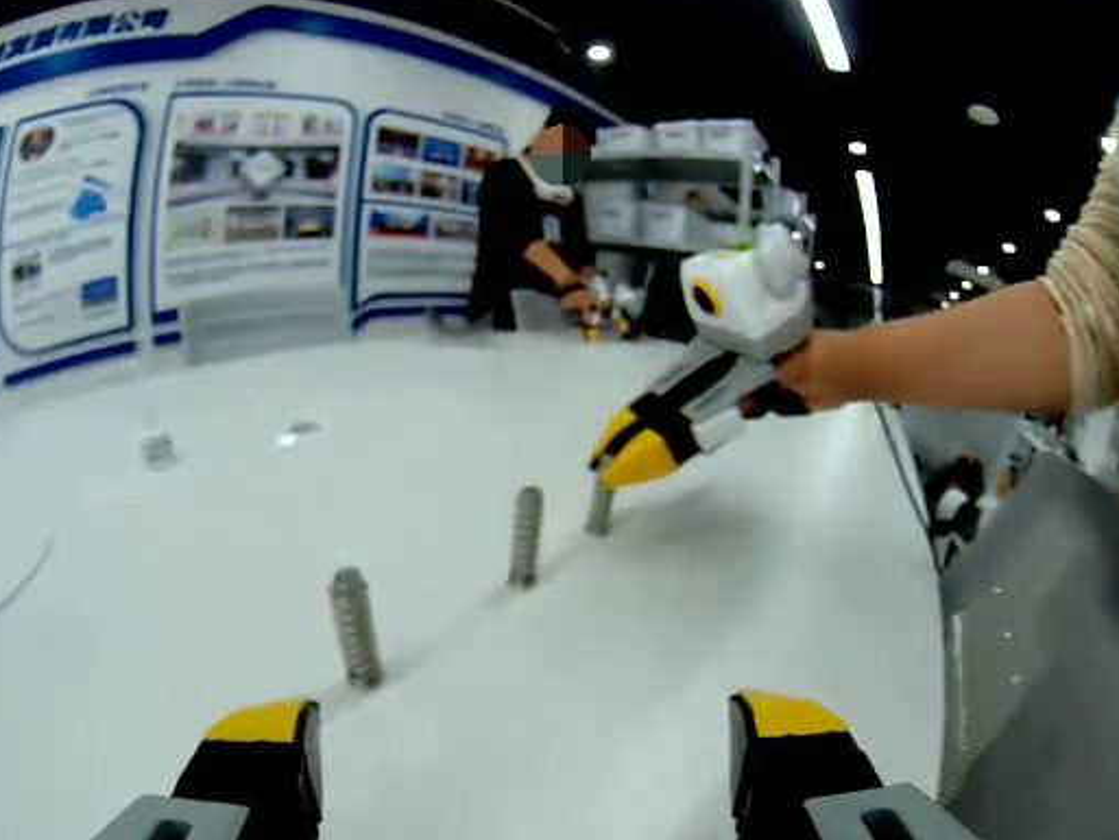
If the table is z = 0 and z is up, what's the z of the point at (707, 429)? Its height is 9.0 cm.
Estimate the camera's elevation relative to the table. The camera is at 16.2 cm.
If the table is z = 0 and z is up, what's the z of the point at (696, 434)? Its height is 8.5 cm.
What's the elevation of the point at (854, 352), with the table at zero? Its height is 15.7 cm.
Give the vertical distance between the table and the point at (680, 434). Its height is 8.3 cm.
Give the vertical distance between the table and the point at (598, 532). It's 0.0 cm up.
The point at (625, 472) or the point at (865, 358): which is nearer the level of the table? The point at (625, 472) is lower.
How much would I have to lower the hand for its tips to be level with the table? I'd estimate 6.0 cm.
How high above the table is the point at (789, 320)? Its height is 16.6 cm.
